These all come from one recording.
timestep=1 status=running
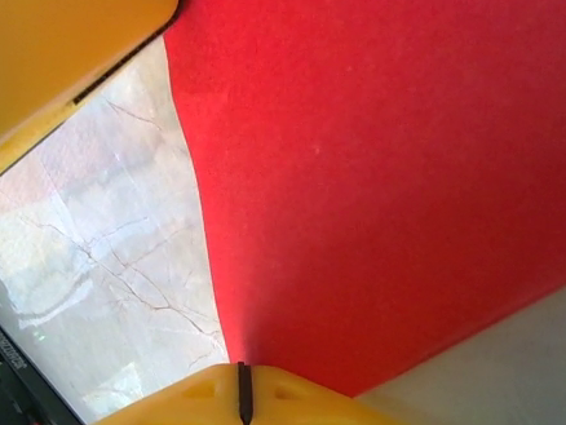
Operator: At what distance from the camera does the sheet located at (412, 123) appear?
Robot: 0.056 m
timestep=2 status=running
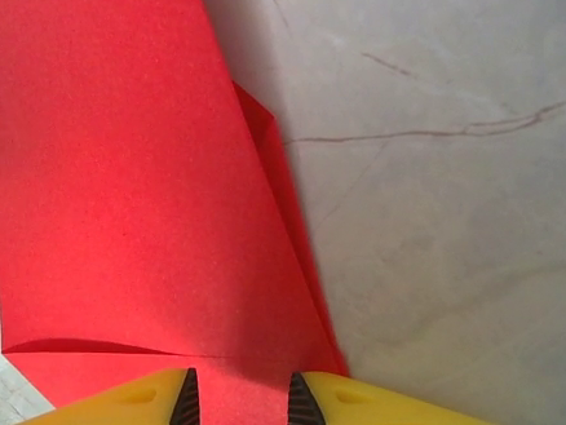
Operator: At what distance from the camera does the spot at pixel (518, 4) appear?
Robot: 0.057 m
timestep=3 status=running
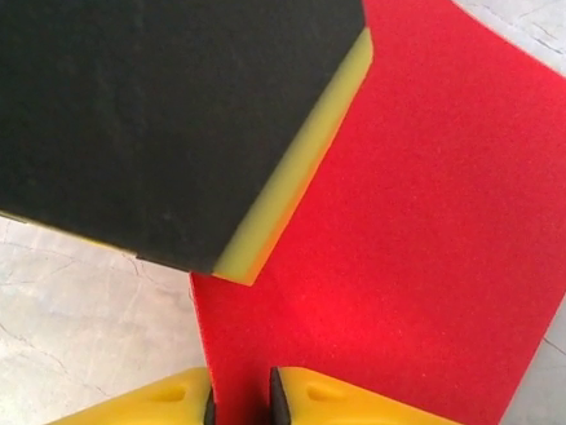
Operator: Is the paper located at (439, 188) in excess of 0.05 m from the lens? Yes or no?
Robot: yes
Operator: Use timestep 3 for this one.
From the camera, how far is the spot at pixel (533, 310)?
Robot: 0.126 m
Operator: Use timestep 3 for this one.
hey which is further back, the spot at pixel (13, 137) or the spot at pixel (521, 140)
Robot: the spot at pixel (521, 140)
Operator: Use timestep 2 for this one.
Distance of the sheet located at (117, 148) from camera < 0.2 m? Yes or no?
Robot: yes
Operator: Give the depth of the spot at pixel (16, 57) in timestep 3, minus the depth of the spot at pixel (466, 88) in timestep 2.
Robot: -0.036 m
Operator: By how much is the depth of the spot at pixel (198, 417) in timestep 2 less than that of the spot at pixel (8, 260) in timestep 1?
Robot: 0.135 m
